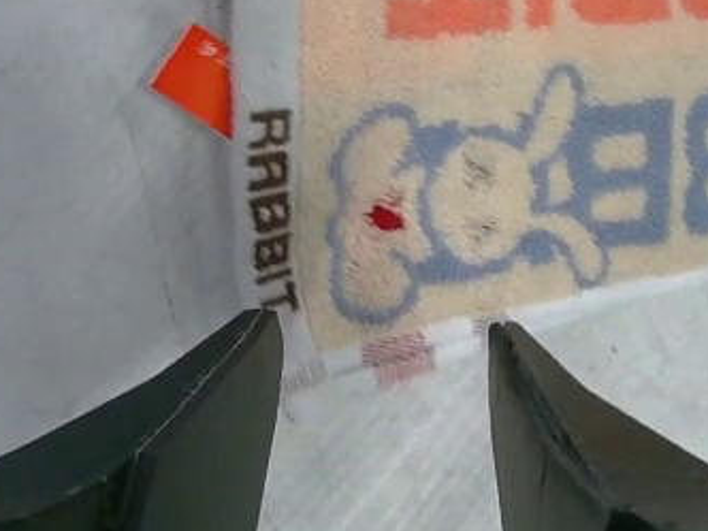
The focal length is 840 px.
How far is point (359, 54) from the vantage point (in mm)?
185

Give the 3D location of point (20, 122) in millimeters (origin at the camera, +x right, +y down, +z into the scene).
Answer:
(-63, -27, 162)

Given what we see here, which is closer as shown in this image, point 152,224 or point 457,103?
point 152,224

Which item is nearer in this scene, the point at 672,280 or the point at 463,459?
the point at 463,459

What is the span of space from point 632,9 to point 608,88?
22mm

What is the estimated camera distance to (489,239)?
0.21 meters

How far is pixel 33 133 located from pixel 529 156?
118 millimetres

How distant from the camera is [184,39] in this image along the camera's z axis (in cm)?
17.0

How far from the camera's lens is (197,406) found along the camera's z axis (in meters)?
0.10

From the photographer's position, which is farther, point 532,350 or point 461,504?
point 461,504

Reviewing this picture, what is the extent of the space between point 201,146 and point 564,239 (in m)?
0.10

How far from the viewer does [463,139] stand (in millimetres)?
204

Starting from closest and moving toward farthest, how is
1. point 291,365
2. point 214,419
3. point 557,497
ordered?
1. point 557,497
2. point 214,419
3. point 291,365

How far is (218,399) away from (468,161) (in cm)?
11.5

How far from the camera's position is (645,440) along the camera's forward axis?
0.09 metres

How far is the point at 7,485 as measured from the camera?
3.08 inches

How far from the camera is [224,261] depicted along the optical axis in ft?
0.61

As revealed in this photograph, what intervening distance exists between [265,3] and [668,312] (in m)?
0.15

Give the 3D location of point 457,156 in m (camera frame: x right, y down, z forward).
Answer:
(0.026, -0.027, 0.205)

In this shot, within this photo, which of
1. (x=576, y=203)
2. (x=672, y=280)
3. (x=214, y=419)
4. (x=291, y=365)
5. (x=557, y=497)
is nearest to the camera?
(x=557, y=497)

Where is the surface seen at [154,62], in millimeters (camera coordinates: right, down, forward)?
(-40, -41, 170)

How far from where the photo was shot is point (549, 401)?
10.1 cm

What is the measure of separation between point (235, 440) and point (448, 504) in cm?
12.1
